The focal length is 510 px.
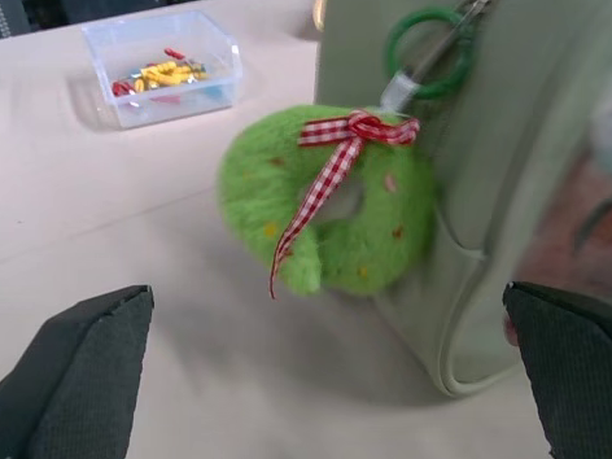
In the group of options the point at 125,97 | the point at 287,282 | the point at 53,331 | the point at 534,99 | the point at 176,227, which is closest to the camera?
the point at 53,331

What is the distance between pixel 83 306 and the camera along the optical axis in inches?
3.28

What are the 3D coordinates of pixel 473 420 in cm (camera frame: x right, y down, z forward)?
(5.8, 6.7, 17.6)

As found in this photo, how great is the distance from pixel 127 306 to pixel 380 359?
5.16 inches

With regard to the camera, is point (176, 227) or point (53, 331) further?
point (176, 227)

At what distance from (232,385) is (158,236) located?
110 millimetres

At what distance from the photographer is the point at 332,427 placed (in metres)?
0.17

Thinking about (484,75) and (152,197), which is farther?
(152,197)

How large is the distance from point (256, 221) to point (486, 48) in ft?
0.26

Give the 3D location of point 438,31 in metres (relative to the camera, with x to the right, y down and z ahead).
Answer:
(0.036, -0.054, 0.144)

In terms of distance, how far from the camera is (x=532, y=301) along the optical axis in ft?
0.32

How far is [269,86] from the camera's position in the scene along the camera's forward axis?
1.401 ft

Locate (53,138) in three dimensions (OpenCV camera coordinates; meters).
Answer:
(-0.182, -0.066, 0.364)

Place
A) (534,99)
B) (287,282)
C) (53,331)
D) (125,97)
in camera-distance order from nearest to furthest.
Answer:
(53,331)
(534,99)
(287,282)
(125,97)

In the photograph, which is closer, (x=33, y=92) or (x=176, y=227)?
(x=176, y=227)

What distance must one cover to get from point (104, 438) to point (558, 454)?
0.240 feet

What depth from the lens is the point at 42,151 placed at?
0.35 m

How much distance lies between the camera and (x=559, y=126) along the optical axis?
124mm

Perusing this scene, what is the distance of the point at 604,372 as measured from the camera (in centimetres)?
7.3

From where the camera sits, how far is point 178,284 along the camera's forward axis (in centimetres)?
23.7

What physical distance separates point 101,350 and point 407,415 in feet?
0.43

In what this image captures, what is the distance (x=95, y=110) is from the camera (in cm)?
39.7

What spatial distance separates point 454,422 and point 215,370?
0.295 feet
